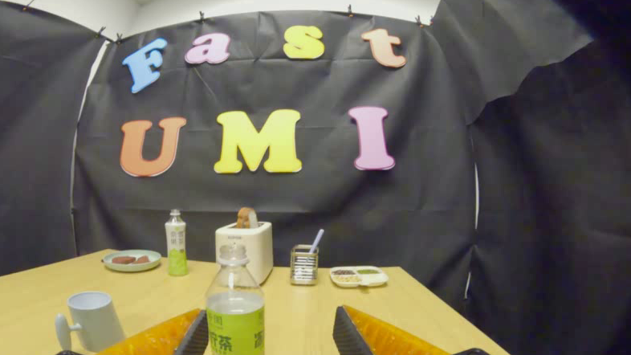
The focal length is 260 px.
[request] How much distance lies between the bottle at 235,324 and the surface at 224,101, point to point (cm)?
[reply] 100.9
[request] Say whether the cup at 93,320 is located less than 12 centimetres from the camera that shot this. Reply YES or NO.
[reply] NO
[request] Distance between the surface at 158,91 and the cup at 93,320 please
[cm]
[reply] 113.9
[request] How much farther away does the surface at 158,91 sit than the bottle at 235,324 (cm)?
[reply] 79.8
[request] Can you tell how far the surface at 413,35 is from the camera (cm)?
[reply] 102.6
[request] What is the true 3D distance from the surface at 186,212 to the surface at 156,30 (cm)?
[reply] 126.0
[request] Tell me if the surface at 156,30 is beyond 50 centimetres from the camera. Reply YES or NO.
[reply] YES
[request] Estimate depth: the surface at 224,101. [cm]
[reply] 99.5
